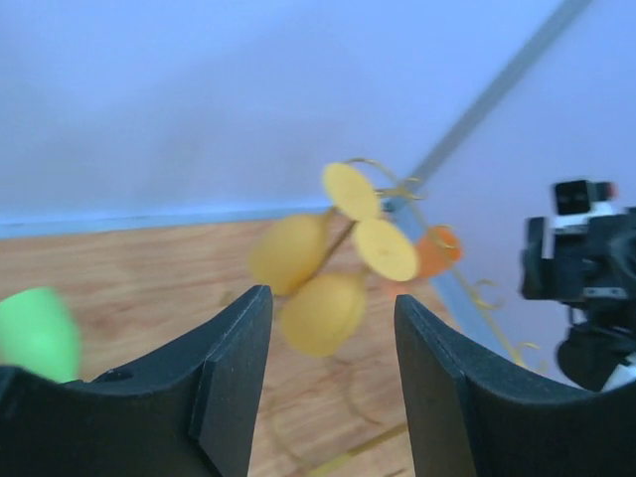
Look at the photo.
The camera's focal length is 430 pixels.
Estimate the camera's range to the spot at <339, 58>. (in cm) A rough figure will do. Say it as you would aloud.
Sixty-four centimetres.
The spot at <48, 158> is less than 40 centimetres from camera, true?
Nope.
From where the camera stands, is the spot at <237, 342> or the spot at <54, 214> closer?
The spot at <237, 342>.
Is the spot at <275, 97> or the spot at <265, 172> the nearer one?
The spot at <275, 97>.
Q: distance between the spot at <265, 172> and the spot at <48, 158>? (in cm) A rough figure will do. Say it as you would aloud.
Thirty-four centimetres.
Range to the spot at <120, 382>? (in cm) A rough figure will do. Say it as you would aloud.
Seven centimetres.
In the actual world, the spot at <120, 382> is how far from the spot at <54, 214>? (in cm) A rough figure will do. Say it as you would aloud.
Sixty-eight centimetres.
